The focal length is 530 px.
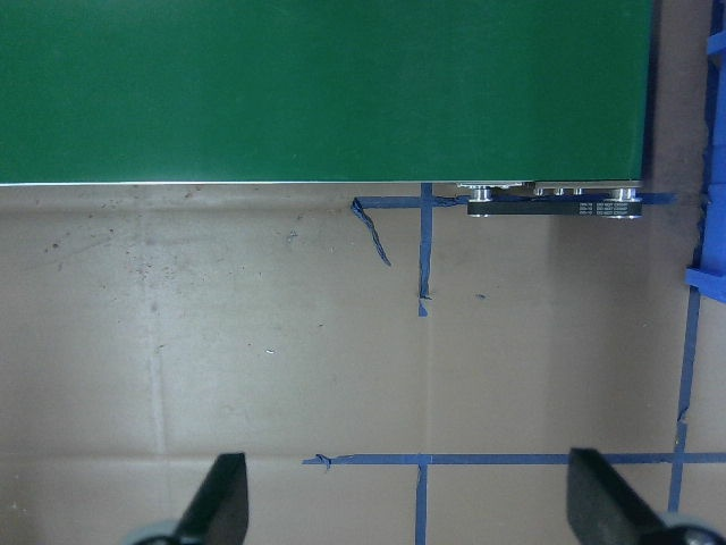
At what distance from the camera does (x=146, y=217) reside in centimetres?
46.3

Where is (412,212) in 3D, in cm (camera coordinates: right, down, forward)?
(4.1, -5.2, 45.8)

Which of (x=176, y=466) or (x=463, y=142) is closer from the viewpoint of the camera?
(x=463, y=142)

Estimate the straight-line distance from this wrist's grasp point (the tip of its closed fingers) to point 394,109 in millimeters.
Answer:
277

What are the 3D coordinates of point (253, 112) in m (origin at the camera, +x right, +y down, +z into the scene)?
(-0.080, -0.114, 0.378)

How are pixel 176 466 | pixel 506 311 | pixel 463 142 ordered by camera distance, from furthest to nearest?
pixel 176 466
pixel 506 311
pixel 463 142

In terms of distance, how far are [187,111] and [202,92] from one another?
0.69 inches

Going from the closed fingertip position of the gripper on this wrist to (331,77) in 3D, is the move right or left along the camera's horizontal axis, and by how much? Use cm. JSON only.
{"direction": "left", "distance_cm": 3.6}

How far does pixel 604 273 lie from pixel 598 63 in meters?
0.180

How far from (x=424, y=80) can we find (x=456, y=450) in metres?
0.327

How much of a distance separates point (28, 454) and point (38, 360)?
0.316 feet

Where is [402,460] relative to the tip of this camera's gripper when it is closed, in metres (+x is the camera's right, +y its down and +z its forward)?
(0.023, 0.118, 0.335)

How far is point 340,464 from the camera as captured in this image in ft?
1.631

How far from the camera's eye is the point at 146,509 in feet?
1.669

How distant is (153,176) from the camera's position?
1.266 ft

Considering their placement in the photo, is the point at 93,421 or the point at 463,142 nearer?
the point at 463,142

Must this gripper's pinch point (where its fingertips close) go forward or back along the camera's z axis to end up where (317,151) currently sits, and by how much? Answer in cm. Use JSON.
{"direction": "forward", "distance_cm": 22.1}

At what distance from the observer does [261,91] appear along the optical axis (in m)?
0.376

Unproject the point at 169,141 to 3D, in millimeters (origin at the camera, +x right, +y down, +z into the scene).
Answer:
(-142, -95, 382)

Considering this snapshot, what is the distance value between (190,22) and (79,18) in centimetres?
7.9

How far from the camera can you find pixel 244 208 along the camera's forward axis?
460 mm

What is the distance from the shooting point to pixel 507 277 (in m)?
0.465

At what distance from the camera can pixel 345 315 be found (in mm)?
474

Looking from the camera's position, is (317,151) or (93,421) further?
(93,421)

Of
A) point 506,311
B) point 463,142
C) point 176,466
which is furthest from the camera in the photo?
point 176,466

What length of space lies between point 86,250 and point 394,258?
10.75 inches

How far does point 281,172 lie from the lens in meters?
0.383
